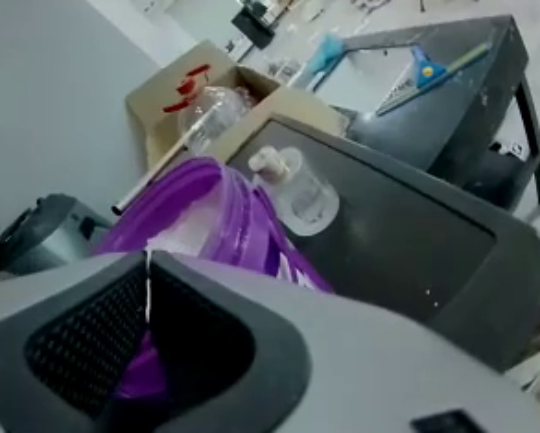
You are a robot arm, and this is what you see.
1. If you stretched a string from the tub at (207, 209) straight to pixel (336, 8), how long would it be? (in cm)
It's about 499 cm.
